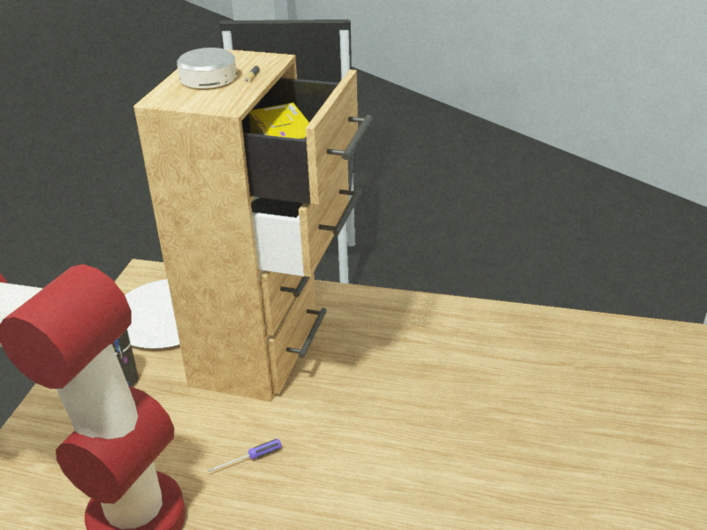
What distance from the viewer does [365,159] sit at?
366.5 cm

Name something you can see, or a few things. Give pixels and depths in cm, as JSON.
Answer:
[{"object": "screwdriver", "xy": [258, 451], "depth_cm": 131.9}]

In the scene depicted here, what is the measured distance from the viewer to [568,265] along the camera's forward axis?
2.964 meters

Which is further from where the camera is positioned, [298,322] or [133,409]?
[298,322]

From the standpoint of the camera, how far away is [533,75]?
3.645 m

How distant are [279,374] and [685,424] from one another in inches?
26.78

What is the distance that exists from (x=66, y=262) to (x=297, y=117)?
2059 mm

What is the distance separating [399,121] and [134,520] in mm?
3036

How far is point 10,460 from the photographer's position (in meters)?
1.339

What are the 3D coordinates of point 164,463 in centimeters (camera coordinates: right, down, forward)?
(-30.2, 31.8, 132.6)

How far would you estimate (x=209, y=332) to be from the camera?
137.7 cm

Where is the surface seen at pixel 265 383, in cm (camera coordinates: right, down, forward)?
(-15.0, 20.2, 141.1)

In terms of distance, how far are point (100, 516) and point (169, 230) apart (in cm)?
43.2

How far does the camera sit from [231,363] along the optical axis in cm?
140.6

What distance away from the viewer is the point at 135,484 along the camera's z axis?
1.139 m

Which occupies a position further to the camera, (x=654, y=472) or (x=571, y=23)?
(x=571, y=23)

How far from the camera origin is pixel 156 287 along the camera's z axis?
1.696 m

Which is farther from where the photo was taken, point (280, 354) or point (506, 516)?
point (280, 354)
